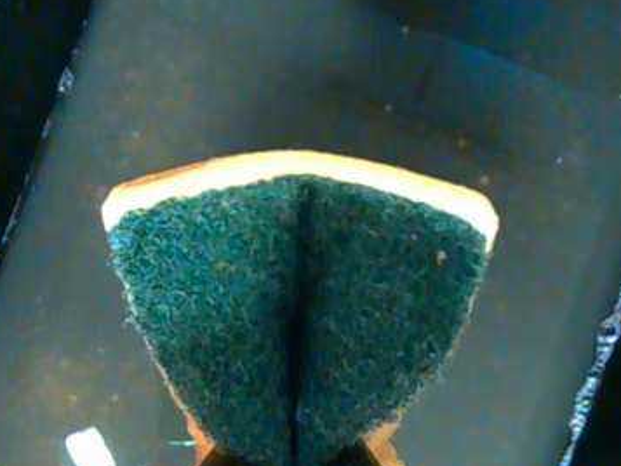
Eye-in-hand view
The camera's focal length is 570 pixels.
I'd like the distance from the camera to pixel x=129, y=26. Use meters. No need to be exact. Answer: 0.16
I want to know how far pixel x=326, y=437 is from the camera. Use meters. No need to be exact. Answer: 0.08
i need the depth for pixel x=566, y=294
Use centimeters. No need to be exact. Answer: 17
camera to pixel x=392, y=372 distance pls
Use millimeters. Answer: 84
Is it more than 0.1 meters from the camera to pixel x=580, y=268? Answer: yes
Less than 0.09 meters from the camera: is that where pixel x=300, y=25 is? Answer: no
